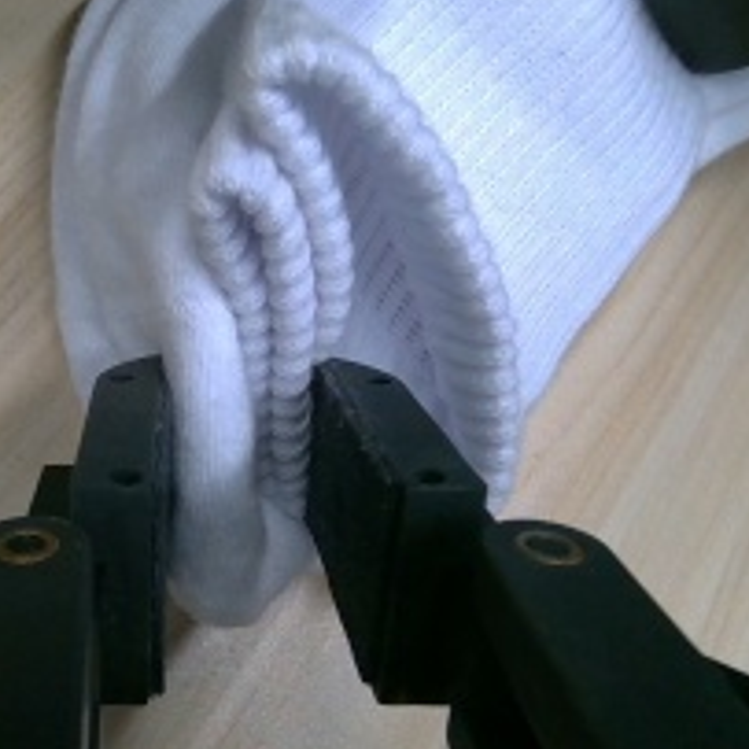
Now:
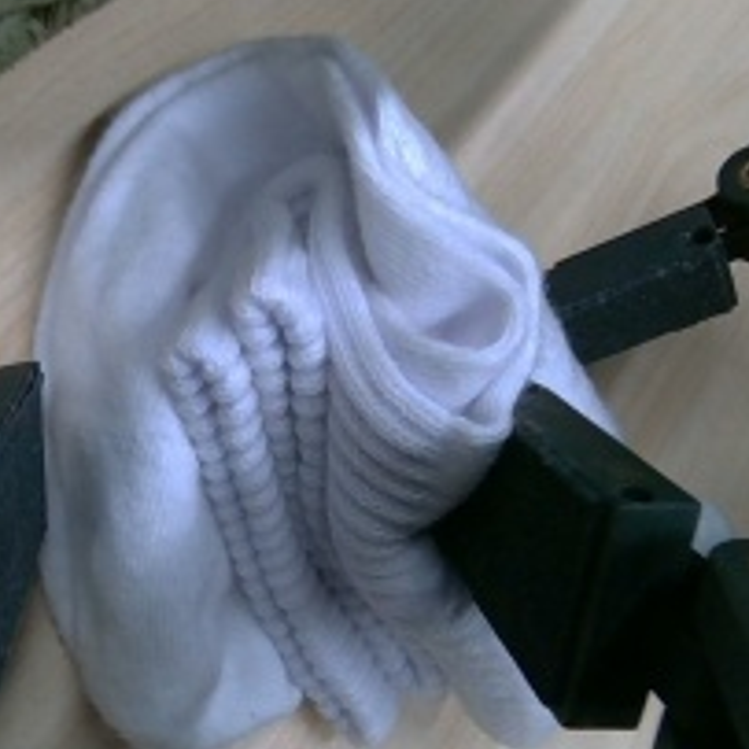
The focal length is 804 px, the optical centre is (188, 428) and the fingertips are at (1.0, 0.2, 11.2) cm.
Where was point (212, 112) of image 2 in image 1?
out of view
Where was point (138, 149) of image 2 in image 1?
[118, 28]
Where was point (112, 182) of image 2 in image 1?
[99, 65]
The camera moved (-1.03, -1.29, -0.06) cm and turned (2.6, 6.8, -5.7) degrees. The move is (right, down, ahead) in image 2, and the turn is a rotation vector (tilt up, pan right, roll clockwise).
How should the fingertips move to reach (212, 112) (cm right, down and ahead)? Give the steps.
In image 1: out of view, so can't triangulate
Estimated depth ≈ 9.9 cm
Right of the camera = (x - centre x) × depth / focal length = (212 - 188) × 9.9 / 804 = 0.3 cm
Down from the camera = (y - centre y) × depth / focal length = (112 - 428) × 9.9 / 804 = -3.9 cm
From the fingertips = (right, down, depth) - fingertips = (0.3, -3.9, 9.9) - (1.0, 0.2, 11.2) = (-0.7, -4.1, -1.3) cm
Would the fingertips close on that exact spot? no
